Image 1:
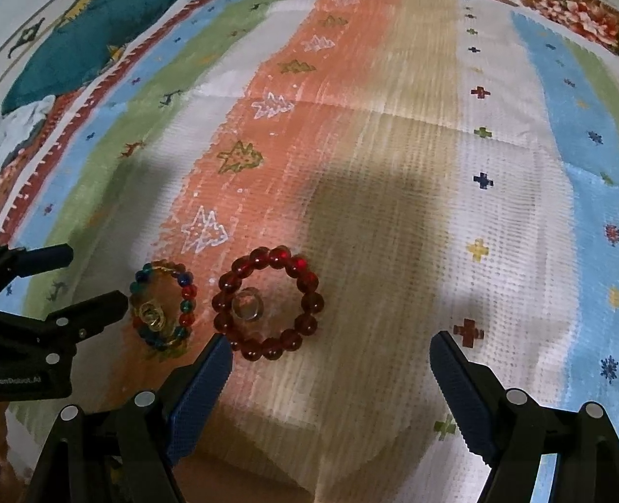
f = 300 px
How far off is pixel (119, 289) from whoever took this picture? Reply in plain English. From where the picture was taken, pixel (119, 289) is about 20.3 cm away.
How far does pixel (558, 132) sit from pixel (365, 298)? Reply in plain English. Pixel (365, 298) and pixel (558, 132) are 25.8 cm apart.
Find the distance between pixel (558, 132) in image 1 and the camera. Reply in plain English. Pixel (558, 132) in image 1 appears at a camera distance of 20.1 cm.
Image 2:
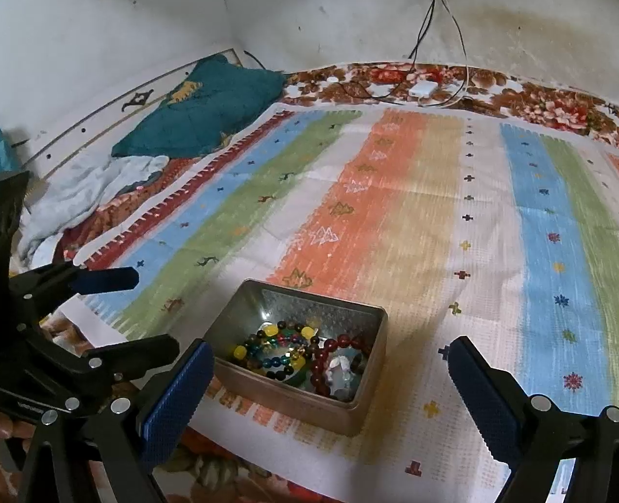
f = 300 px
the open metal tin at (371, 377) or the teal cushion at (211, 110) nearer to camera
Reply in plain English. When the open metal tin at (371, 377) and the teal cushion at (211, 110) are compared by distance to the camera, the closer is the open metal tin.
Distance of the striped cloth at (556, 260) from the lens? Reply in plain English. The distance from the camera to the striped cloth at (556, 260) is 29.8 cm.
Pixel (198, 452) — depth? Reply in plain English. Pixel (198, 452) is at a depth of 22.2 cm.
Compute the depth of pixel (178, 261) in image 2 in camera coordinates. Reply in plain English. The range from the camera to pixel (178, 261) in image 2 is 43.3 cm.
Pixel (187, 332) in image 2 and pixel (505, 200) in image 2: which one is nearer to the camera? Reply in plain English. Measured from the camera, the closer of pixel (187, 332) in image 2 and pixel (505, 200) in image 2 is pixel (187, 332) in image 2.
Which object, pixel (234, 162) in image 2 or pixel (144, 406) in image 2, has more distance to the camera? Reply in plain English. Of pixel (234, 162) in image 2 and pixel (144, 406) in image 2, the one farther from the camera is pixel (234, 162) in image 2.
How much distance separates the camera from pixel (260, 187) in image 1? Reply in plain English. The z-distance from the camera to pixel (260, 187) in image 1 is 21.8 cm.
